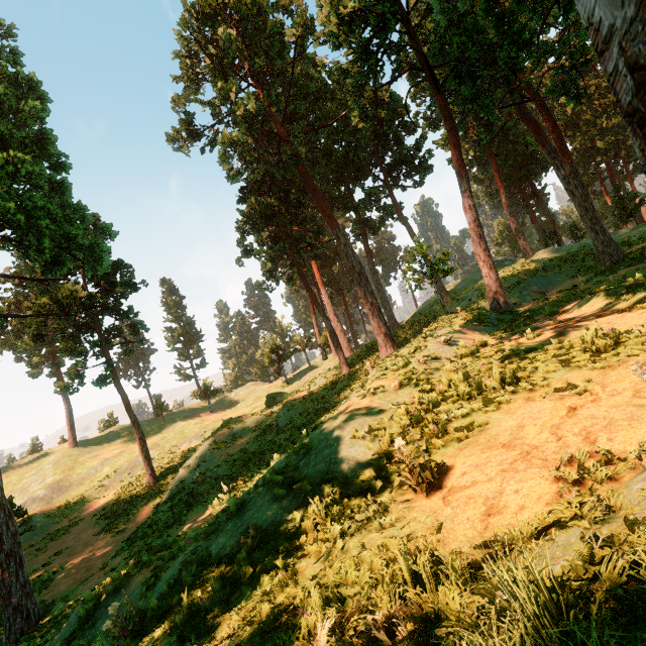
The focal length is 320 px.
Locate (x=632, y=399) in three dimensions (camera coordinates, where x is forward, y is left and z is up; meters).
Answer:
(4.37, -4.19, -1.03)

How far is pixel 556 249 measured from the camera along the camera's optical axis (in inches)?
1329

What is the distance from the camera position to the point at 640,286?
9.27 meters

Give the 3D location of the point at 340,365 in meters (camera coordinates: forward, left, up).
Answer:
(29.38, -1.61, -3.90)

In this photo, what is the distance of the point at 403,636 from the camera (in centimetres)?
225

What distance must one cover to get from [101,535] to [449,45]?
41.8 metres

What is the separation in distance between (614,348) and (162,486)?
27430 mm

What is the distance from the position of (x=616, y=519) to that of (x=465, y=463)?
108 inches

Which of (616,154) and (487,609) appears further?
(616,154)

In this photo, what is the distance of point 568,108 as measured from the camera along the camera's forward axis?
49.1 meters

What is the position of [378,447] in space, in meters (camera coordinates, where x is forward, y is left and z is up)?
(6.47, -1.10, -2.50)

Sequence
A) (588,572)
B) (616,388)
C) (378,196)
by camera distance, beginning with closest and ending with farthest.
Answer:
(588,572) < (616,388) < (378,196)

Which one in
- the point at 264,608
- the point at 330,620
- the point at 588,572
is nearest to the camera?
the point at 588,572

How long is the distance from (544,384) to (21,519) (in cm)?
3702

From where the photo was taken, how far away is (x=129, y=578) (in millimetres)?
8836

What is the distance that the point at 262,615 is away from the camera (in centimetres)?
364

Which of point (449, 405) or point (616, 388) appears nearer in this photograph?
point (616, 388)

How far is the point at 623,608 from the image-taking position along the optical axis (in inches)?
55.1

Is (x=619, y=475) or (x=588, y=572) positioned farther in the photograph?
(x=619, y=475)

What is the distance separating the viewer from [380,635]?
2.24 m

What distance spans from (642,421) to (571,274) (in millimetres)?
27066

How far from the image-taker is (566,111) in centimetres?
5225

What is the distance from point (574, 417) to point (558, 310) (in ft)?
29.3
